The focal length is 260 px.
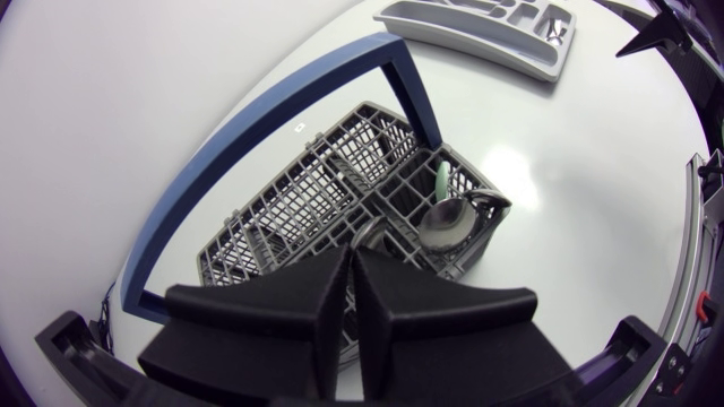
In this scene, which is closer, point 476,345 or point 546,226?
point 476,345

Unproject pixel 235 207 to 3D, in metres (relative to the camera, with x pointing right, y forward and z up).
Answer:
(-0.191, 0.392, -0.038)

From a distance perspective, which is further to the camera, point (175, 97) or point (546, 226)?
point (175, 97)

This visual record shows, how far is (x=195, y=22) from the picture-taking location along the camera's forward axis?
39.9 centimetres

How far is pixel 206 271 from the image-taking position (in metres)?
0.19

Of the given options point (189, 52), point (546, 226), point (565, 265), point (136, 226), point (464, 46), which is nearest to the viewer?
point (565, 265)

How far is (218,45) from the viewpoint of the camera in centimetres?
47.3

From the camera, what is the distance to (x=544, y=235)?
20.6 centimetres

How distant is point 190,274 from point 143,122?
0.36 metres

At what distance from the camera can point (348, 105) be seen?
15.87 inches

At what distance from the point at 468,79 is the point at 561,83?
0.16 m

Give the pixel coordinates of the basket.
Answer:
(284,221)

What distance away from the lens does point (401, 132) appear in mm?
191

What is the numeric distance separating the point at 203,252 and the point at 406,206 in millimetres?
181

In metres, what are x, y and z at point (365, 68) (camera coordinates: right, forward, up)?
(0.006, 0.098, 0.048)

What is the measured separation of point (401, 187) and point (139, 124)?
0.59 m

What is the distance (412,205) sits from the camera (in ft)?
0.55

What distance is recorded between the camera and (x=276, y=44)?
0.57 meters
